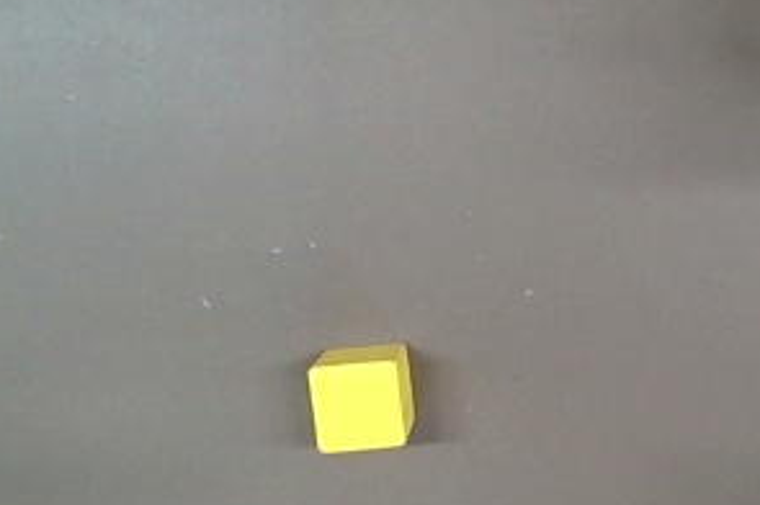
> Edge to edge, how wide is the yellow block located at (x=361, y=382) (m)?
Approx. 0.054 metres.
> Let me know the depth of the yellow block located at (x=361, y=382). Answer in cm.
Approx. 55.0 centimetres.
